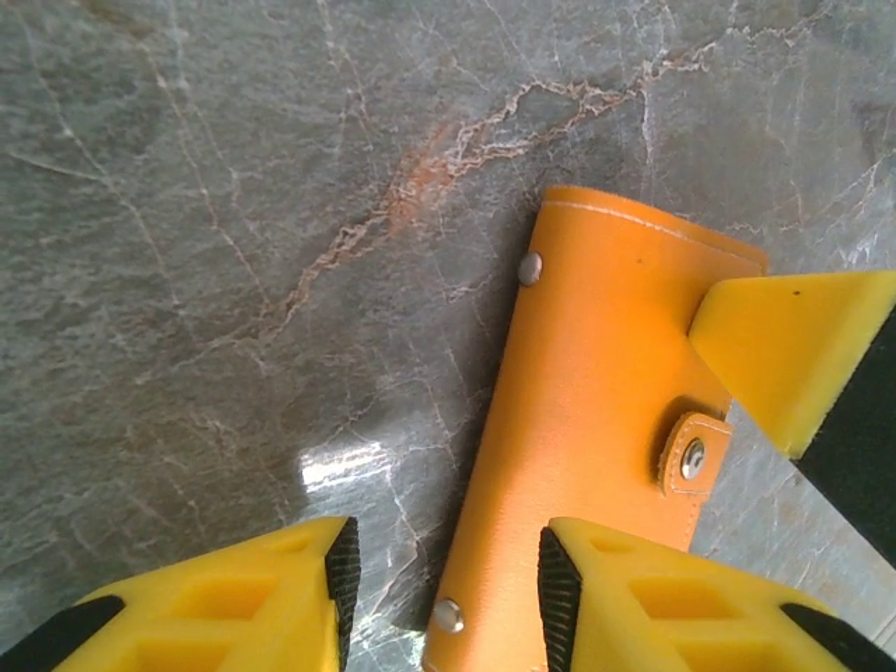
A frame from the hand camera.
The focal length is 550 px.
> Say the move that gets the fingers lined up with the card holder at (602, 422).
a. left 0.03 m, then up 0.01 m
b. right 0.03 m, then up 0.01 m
b.
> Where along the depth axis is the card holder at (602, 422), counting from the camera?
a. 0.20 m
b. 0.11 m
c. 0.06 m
b.
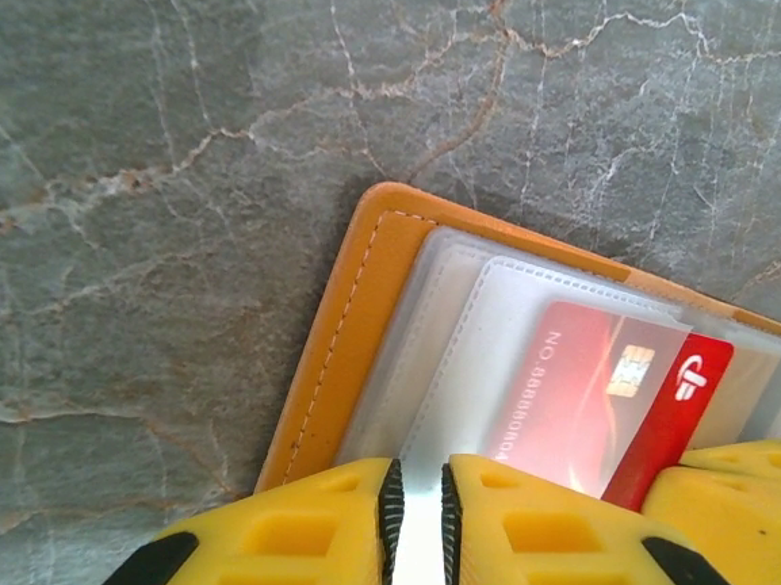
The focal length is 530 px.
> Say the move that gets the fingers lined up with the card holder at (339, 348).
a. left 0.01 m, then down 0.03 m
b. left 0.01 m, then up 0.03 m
b.
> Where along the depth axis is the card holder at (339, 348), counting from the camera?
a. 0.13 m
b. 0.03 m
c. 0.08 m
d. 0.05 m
c.
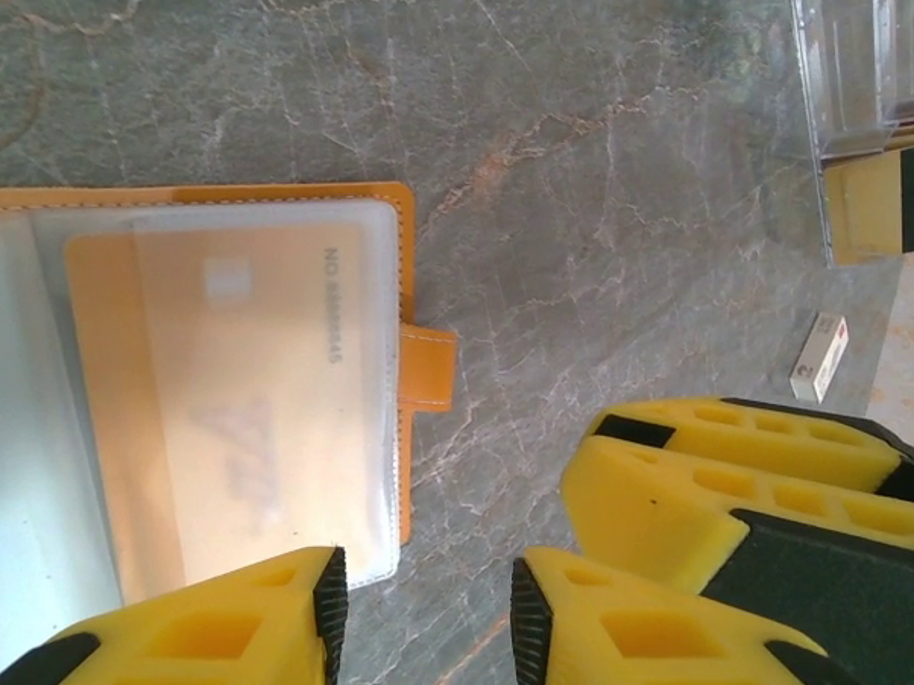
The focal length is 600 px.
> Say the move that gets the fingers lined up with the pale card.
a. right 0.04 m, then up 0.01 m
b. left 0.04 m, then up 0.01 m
b.
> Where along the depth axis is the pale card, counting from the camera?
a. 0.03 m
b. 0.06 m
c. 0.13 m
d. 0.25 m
c.
